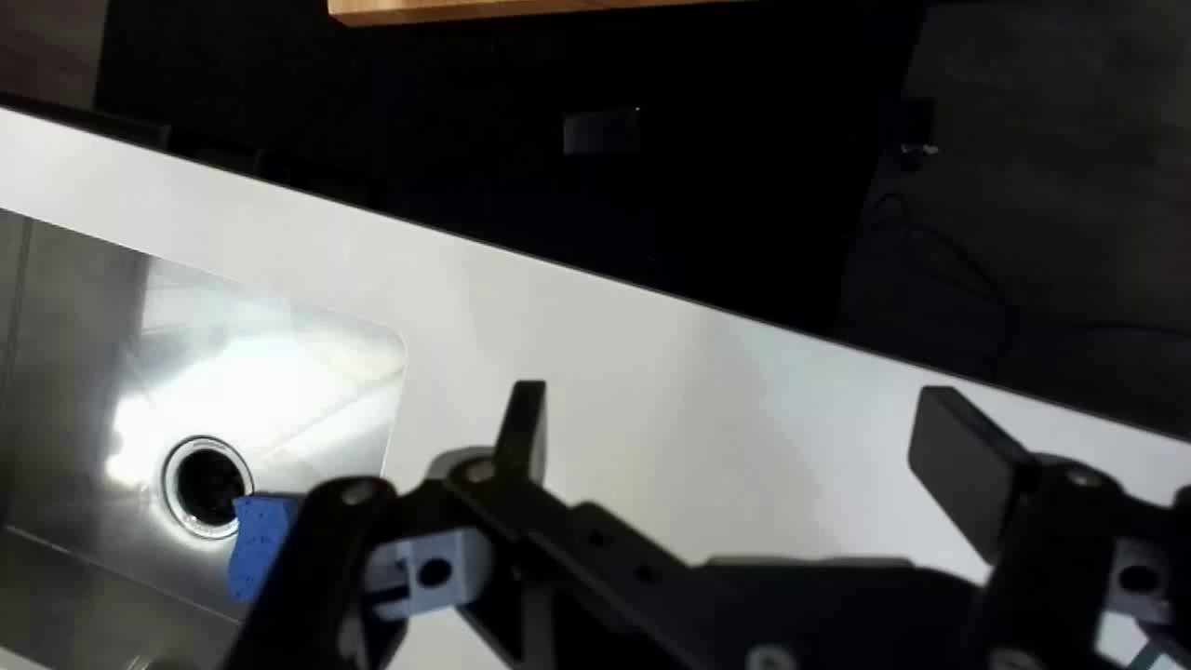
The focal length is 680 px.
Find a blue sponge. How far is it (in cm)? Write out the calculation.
Position in the image: (259, 545)
Opposite edges: (238, 599), (269, 494)
Span in pixels = sqrt((269 - 238)^2 + (599 - 494)^2) = 109 px
Physical span ≈ 12.5 cm
Distance from the camera = focal length * physical span / span in pixels = 680 * 12.5 / 109 = 78.0 cm
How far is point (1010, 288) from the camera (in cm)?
131.5
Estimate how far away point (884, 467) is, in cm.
45.5
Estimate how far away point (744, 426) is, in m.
0.470
